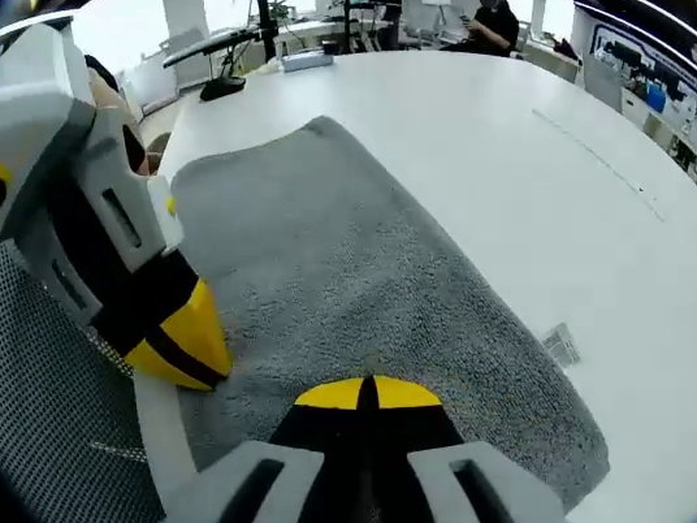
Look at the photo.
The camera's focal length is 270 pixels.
Taking the spot at (x=442, y=318) as the reference, the towel seen at (x=358, y=238) is farther away by 1.5 inches.
The image puts the table seen at (x=449, y=121) at a depth of 11.3 inches.
Between the spot at (x=550, y=275) and the spot at (x=410, y=190), the one that lies farther from the camera is the spot at (x=410, y=190).
The camera is separated from the small label seen at (x=562, y=342) by 4.8 inches.
The spot at (x=242, y=393) is at a depth of 4.7 inches.
The z-distance from the camera to the spot at (x=319, y=353) is 5.3 inches.
Measured point to point, the spot at (x=242, y=393) and the spot at (x=550, y=275) are 8.0 inches apart.
